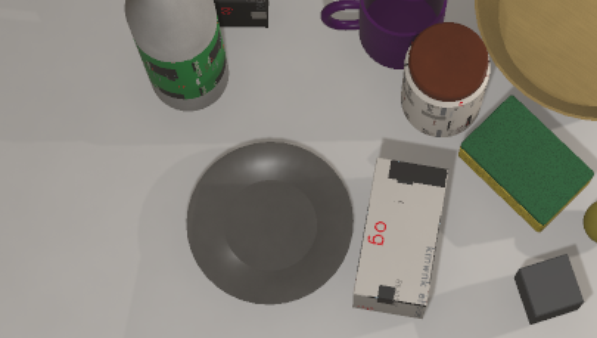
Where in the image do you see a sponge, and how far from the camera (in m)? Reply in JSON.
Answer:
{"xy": [525, 164], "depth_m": 1.496}

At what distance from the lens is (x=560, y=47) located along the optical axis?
1560 millimetres

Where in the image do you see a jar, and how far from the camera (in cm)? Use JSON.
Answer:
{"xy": [444, 78], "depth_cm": 142.8}

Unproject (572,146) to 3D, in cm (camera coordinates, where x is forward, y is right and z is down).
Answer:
(153.9, 26.4, -2.1)

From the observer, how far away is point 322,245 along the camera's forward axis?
1.513 meters

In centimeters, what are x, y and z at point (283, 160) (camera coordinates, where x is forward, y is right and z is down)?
(153.1, -1.4, -0.8)

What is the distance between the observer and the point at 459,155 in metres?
1.534

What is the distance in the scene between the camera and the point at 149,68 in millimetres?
1464

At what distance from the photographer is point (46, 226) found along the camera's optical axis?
153.4cm

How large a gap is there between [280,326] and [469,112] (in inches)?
10.44

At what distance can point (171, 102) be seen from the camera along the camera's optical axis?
1.541 meters

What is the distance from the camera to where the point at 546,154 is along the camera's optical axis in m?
1.498

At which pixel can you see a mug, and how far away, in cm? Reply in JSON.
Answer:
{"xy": [394, 5], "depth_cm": 157.6}

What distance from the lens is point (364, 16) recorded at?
148.2 cm

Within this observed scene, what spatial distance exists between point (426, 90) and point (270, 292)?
24.2 cm

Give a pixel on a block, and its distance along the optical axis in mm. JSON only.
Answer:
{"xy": [549, 290], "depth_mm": 1458}
